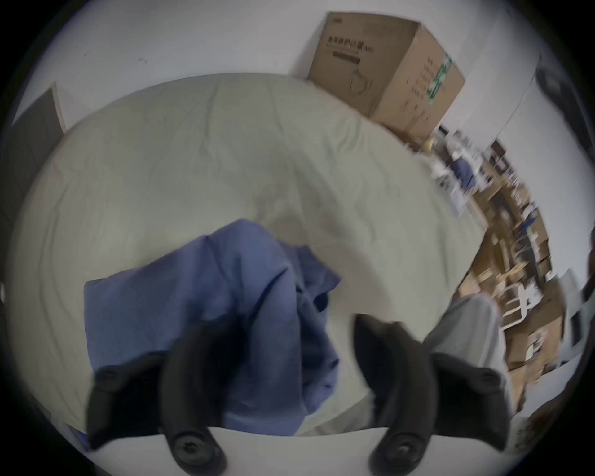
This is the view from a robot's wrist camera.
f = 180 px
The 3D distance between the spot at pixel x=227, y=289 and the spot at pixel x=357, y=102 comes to 82 centimetres.
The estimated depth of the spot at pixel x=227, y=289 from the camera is 15 centimetres.
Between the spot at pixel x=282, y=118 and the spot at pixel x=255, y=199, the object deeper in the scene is the spot at pixel x=282, y=118.
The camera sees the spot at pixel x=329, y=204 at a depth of 25 centimetres.
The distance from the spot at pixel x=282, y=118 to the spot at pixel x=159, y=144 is 27 centimetres.
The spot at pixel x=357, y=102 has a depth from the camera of 57 centimetres.
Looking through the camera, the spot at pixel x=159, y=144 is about 22 centimetres away.
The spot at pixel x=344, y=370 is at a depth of 15 centimetres.
